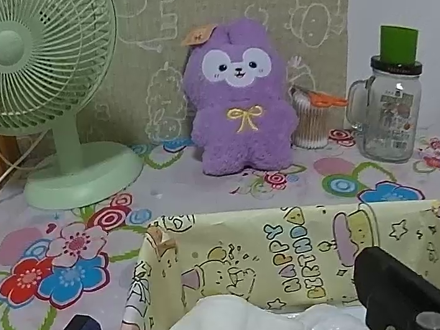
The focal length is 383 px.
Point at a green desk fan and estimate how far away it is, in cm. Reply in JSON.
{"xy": [17, 51], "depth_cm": 28.9}
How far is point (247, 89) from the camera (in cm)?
45.8
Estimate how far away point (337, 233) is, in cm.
23.7
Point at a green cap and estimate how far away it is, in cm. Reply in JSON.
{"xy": [399, 46], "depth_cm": 42.6}
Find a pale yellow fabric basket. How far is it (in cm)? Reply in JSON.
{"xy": [291, 217], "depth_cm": 23.1}
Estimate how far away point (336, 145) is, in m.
0.549
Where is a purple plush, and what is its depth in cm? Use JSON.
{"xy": [239, 98], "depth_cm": 45.7}
